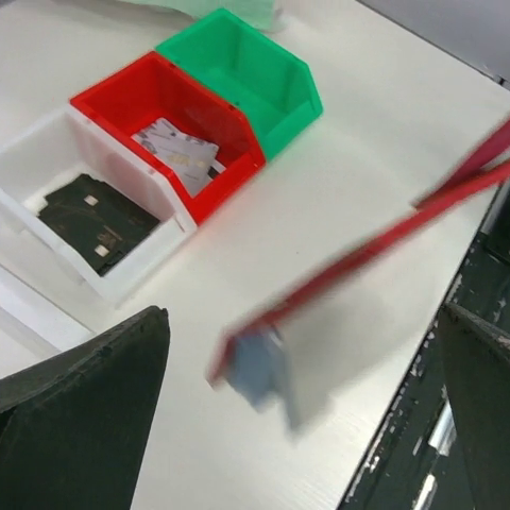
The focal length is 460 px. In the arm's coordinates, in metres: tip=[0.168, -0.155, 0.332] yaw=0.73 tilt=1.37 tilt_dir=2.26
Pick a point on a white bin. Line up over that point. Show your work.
White bin: pixel (64, 148)
Where the gripper would land: (246, 435)
Error right in the image ≈ -0.214 m
Error up in the image ≈ 0.281 m
Image right, in the arm's axes = (cos(yaw), sin(yaw)) = (cos(0.73), sin(0.73)) = (0.745, 0.667)
Image up, in the arm's axes = (-sin(yaw), cos(yaw)) = (-0.667, 0.745)
Move = error right × image right + error up × image up = -0.214 × (0.745, 0.667) + 0.281 × (-0.667, 0.745) = (-0.347, 0.067) m
New position = tip + move = (0.168, -0.155) + (-0.347, 0.067) = (-0.179, -0.088) m
Distance to move = √((-0.347)² + 0.067²) = 0.353 m
Lined up to begin with (within 0.02 m)? 0.353 ≥ 0.02, so no
